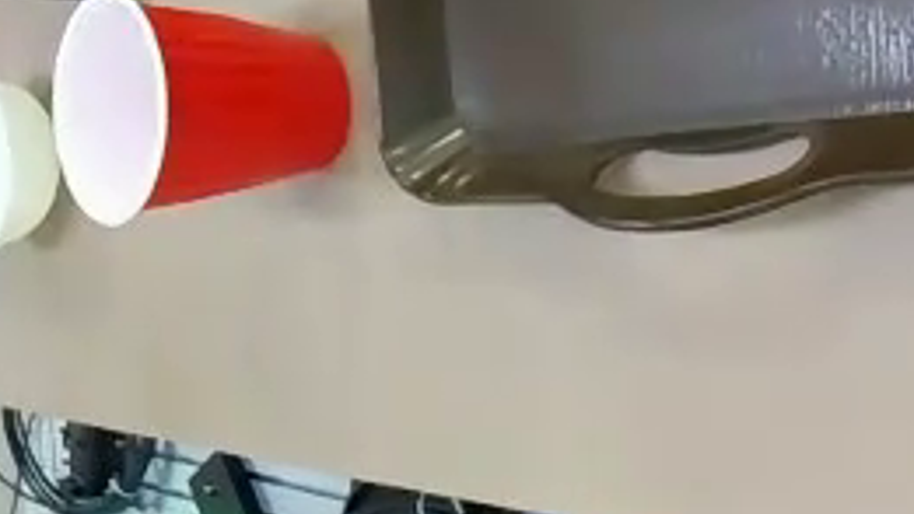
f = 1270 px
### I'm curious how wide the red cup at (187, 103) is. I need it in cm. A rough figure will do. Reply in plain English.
The physical width of the red cup at (187, 103) comes out to 8 cm.

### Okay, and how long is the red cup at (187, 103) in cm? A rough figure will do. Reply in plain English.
The estimated length of the red cup at (187, 103) is 13 cm.

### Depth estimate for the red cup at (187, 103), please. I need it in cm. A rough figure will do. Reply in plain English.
The image puts the red cup at (187, 103) at a depth of 49 cm.

